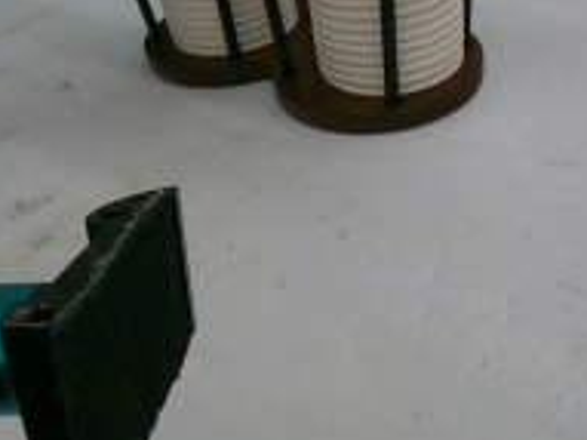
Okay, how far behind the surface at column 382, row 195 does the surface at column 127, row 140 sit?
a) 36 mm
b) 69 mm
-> b
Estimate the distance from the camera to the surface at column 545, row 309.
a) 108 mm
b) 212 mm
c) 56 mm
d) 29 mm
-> b
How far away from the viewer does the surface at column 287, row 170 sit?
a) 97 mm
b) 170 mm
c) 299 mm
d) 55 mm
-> c
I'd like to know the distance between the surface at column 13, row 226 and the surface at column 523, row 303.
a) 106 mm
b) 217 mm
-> b
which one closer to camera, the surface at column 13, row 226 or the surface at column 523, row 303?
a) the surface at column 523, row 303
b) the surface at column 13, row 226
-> a
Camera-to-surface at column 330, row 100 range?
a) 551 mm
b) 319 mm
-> b
